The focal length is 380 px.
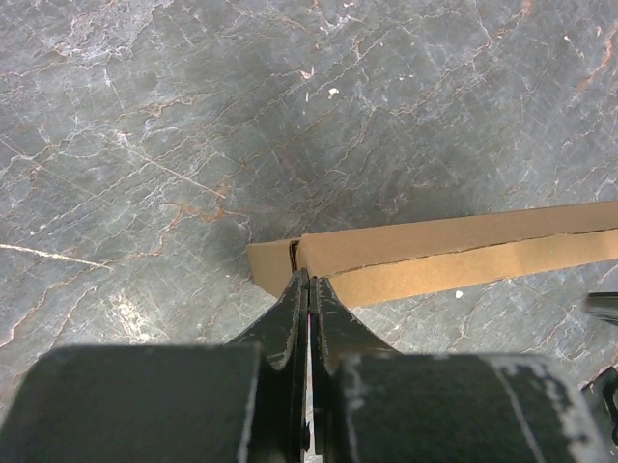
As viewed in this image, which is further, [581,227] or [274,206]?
[274,206]

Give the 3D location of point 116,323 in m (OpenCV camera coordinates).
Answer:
(-0.133, 0.061, 0.251)

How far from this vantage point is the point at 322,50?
0.989 ft

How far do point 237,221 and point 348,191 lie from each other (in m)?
0.091

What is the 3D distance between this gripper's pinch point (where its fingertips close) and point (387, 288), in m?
0.032

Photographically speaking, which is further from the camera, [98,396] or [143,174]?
[143,174]

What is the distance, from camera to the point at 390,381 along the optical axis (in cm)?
3.2

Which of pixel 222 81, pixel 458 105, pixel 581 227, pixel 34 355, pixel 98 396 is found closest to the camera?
pixel 98 396

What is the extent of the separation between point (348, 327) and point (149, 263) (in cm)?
20.7

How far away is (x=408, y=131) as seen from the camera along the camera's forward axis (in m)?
0.322

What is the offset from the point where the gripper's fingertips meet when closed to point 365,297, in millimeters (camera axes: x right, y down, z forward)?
(23, 7, 4)

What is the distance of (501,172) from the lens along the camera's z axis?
34.9cm

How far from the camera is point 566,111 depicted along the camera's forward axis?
37.6 centimetres

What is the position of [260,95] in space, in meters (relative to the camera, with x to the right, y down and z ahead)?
(-0.041, -0.104, 0.285)

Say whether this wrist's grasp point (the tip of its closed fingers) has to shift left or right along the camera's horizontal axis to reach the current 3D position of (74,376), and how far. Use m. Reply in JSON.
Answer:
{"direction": "left", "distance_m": 0.018}

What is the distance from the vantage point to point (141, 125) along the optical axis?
260 millimetres

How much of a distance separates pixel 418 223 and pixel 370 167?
5.92 inches

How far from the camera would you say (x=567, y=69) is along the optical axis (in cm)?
37.9

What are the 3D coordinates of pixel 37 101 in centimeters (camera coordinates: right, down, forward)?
(-18.0, -8.5, 24.2)

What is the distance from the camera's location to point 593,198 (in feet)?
1.253

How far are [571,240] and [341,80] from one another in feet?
0.682

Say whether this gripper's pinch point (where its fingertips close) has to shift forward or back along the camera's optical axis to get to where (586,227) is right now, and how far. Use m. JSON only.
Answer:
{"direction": "forward", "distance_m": 0.027}

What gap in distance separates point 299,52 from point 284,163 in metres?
0.090

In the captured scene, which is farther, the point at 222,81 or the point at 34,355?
the point at 222,81

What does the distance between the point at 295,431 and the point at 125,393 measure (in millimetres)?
39

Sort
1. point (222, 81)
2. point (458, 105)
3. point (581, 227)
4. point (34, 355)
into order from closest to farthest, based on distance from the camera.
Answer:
point (581, 227) → point (34, 355) → point (222, 81) → point (458, 105)

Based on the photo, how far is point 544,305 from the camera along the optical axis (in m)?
0.358
